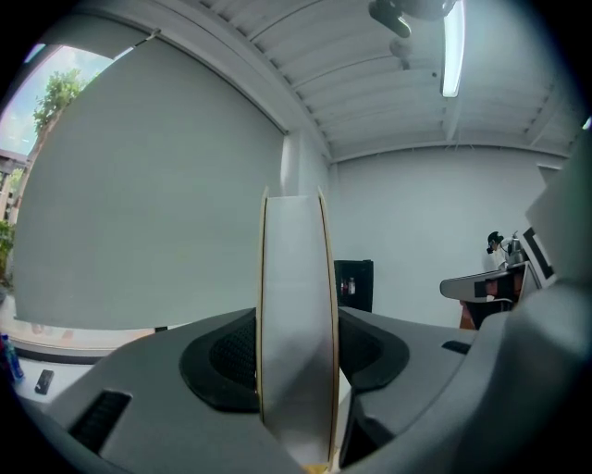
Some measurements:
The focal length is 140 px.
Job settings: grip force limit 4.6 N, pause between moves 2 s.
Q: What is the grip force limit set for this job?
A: 4.6 N
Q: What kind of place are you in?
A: You are indoors, in a room with pale walls and a white ceiling.
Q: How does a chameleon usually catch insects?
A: It shoots out its long, sticky tongue to grab them.
Q: camera to the point at (239, 117) distance pls
(in feet) Roughly is fine. Digits only.
A: 3
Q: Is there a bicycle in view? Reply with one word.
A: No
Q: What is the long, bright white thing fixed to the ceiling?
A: A tube light
